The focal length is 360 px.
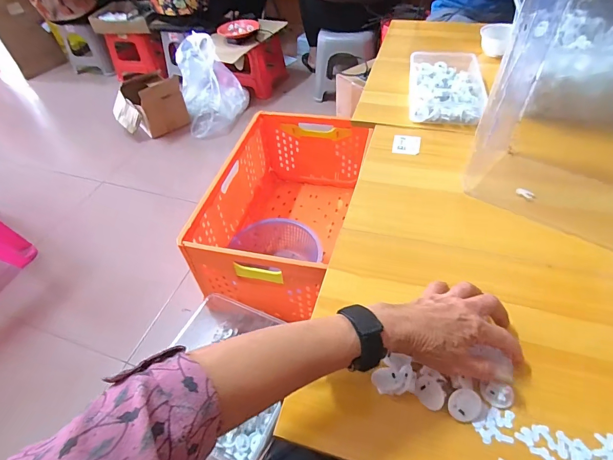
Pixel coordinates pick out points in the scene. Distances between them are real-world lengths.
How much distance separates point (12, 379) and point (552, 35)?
1739mm

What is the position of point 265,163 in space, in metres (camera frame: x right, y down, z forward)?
(-0.150, -0.243, 1.316)

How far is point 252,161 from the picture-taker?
1209mm

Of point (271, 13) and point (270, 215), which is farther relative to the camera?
point (271, 13)

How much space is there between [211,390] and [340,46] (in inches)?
66.46

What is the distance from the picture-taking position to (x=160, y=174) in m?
1.784

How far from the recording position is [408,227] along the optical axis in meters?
0.592

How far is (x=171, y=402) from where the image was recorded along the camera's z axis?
247 mm

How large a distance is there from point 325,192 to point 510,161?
2.489ft

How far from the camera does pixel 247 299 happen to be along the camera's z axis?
3.151 ft

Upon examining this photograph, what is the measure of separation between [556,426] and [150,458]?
14.87 inches

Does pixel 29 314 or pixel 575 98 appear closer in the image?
pixel 575 98

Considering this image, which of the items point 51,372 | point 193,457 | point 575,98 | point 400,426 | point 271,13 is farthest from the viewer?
point 271,13

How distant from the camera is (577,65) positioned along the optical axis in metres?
0.657

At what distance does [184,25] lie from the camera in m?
1.713

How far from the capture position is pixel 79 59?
2121mm

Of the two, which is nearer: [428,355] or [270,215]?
[428,355]

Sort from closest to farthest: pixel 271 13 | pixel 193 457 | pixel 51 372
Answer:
pixel 193 457 < pixel 51 372 < pixel 271 13

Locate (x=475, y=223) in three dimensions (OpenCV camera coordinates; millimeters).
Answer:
(272, -10, 579)

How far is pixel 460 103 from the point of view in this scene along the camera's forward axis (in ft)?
2.395

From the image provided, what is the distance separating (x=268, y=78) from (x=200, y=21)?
41.0 centimetres

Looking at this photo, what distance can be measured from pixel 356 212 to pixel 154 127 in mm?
1375

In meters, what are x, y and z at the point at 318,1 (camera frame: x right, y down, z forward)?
(0.055, -1.063, 1.675)
